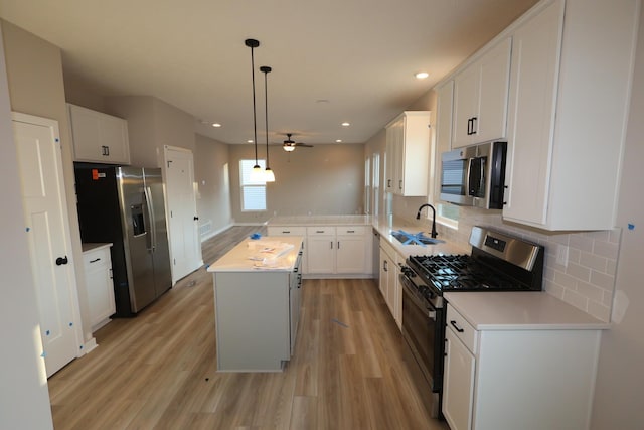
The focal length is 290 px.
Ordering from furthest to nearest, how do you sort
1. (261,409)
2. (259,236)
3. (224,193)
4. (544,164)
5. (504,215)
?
(224,193), (259,236), (261,409), (504,215), (544,164)

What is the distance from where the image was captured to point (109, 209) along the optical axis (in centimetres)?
326

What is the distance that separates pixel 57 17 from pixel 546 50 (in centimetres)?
306

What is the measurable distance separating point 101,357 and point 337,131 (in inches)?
229

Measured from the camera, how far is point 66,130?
2637mm

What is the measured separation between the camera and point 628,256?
1.34 meters

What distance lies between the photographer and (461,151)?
216 cm

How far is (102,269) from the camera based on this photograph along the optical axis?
126 inches

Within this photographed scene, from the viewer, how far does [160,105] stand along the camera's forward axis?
412cm

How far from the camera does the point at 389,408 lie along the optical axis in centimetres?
208

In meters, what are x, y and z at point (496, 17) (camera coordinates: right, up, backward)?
(1.20, 1.36, -2.02)

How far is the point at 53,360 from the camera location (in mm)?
2465

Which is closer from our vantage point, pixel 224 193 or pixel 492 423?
pixel 492 423

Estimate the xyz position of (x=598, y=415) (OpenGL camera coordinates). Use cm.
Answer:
(138, -100, -147)

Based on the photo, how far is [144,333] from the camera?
312 cm

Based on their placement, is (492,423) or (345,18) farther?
(345,18)

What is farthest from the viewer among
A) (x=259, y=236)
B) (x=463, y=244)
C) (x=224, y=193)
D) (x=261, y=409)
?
(x=224, y=193)

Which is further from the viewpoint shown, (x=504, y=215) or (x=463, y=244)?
(x=463, y=244)

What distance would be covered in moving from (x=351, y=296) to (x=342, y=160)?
6120 mm

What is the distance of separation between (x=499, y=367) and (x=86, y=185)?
4041mm

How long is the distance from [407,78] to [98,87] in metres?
3.67

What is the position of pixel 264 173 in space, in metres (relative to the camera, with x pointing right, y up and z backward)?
(-0.58, 0.41, -2.92)

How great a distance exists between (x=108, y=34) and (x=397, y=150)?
3169 mm
